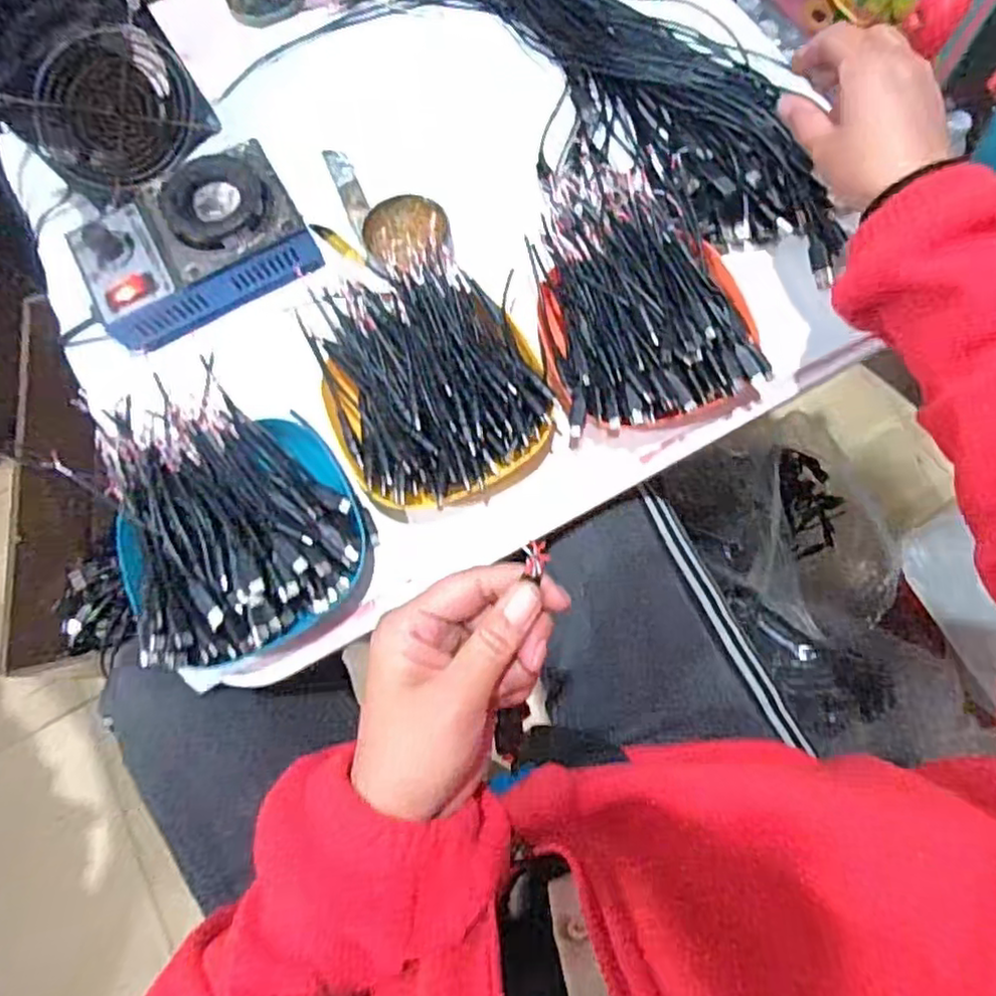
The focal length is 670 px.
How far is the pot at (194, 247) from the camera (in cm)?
47.9
